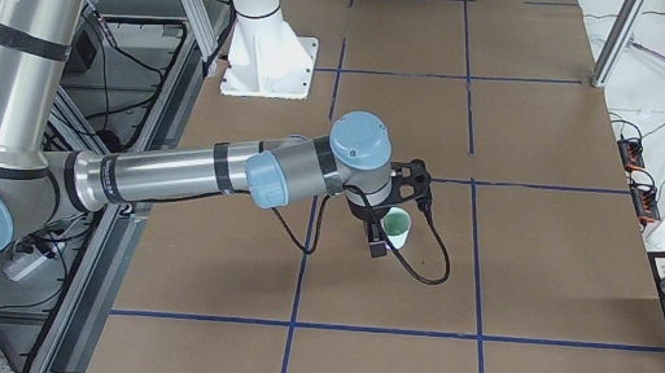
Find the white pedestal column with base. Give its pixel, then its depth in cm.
(268, 58), 138.3 cm
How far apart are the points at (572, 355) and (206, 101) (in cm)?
116.3
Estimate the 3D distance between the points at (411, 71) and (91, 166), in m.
0.993
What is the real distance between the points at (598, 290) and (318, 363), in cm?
63.1
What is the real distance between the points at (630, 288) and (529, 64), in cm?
75.9
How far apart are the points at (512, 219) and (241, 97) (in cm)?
84.2
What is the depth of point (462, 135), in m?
1.335
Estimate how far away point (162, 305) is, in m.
1.049
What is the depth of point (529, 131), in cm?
134.7
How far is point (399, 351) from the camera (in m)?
0.989
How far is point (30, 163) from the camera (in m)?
0.586
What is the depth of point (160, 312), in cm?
103.7
